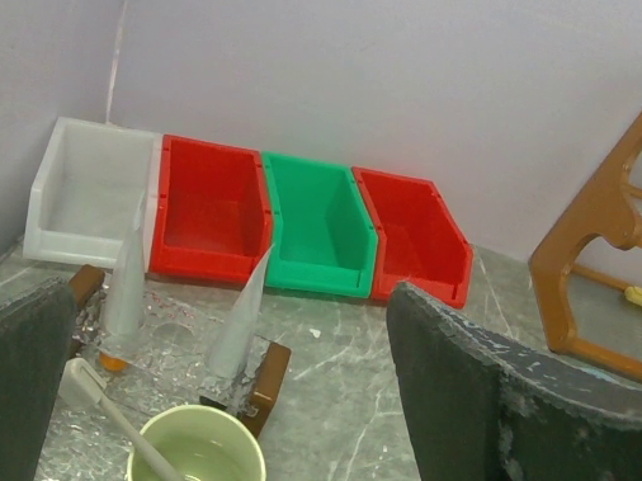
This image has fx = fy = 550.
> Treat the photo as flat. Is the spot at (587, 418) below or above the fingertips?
below
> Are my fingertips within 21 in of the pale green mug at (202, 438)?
yep
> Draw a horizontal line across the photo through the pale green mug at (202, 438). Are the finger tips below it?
nope
